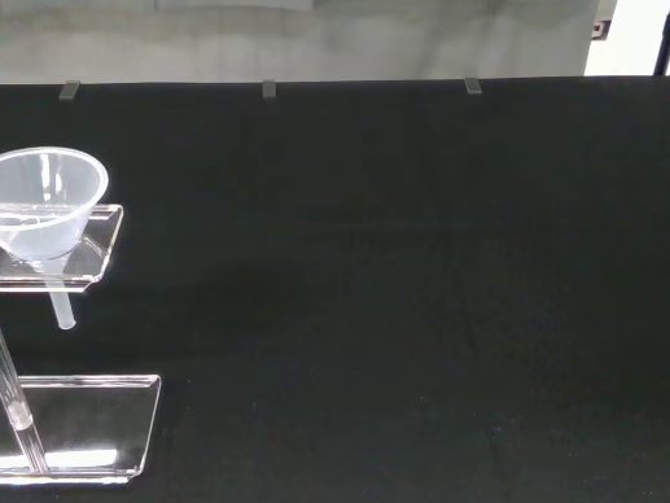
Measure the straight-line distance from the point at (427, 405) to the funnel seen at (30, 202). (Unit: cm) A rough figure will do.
34
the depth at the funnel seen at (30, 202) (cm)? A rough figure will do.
51
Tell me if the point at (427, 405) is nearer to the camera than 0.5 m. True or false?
False
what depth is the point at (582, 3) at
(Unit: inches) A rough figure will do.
48
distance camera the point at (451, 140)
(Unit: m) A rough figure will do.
0.96
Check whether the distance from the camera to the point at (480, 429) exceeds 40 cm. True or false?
True
